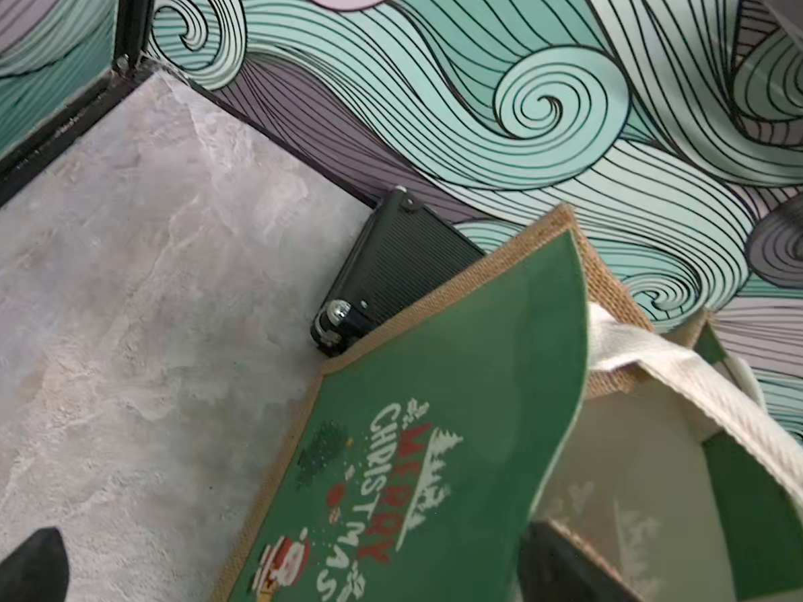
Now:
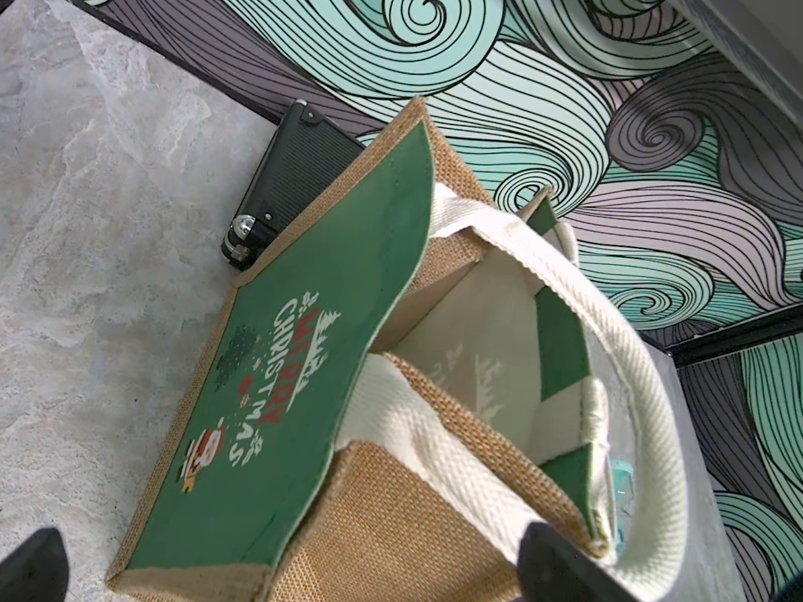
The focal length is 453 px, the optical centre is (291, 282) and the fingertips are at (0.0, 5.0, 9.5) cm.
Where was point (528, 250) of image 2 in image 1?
[711, 395]
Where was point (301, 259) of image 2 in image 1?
[404, 359]
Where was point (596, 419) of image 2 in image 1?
out of view
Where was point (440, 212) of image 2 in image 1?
[598, 339]
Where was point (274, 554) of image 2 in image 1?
out of view
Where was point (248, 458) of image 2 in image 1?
[344, 598]
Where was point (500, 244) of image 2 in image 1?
[673, 384]
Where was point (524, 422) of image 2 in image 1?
out of view
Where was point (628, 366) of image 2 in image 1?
out of view
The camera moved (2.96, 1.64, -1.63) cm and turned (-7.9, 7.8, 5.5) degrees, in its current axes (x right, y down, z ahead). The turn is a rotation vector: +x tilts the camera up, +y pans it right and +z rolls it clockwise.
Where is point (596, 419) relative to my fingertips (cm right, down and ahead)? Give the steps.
Match in image 1: out of view, so can't triangulate
Estimated depth ≈ 17.8 cm
Right of the camera ≈ 12.0 cm
Down from the camera ≈ 5.0 cm
From the fingertips = (right, down, depth) - fingertips = (12.0, 5.0, 17.8) - (0.0, 5.0, 9.5) = (12.0, 0.0, 8.3) cm
Is that point where the fingertips would close? no
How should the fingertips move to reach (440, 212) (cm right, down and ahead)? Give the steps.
Match in image 1: (598, 339)
Lens distortion: small
Without the rotation = (598, 339) rotated by (7.9, -7.8, -5.5) degrees = (515, 250)
Disparity in x = 515 - 440 = 75 px
Pixels from centre = 515 - 291 = 224 px
Depth = (focal length * move right - pixels from centre * move ahead) / disparity = (453 * 2.96 - 224 * (-1.63)) / 75 = (1340.88 - (-365.12)) / 75 = 1706 / 75 = 22.7 cm
Right of the camera ≈ 7.5 cm
Down from the camera ≈ -3.3 cm
From the fingertips = (right, down, depth) - fingertips = (7.5, -3.3, 22.7) - (0.0, 5.0, 9.5) = (7.5, -8.3, 13.2) cm
Is that point where the fingertips would close? no
